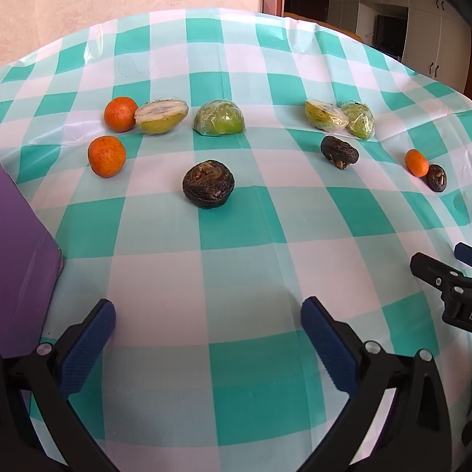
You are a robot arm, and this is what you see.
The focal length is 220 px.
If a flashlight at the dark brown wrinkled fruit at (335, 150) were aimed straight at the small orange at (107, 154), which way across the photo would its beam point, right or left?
Left.
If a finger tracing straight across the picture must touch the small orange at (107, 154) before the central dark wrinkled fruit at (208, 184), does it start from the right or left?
Left.
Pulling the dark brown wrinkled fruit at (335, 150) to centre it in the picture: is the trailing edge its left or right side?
Right.
